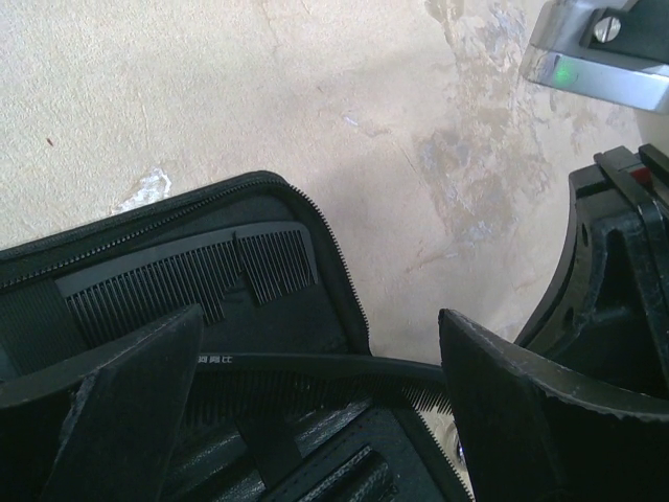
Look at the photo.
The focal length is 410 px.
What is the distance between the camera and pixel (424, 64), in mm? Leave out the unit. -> 265
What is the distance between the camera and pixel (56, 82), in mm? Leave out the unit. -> 151
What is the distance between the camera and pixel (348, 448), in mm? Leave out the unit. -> 176
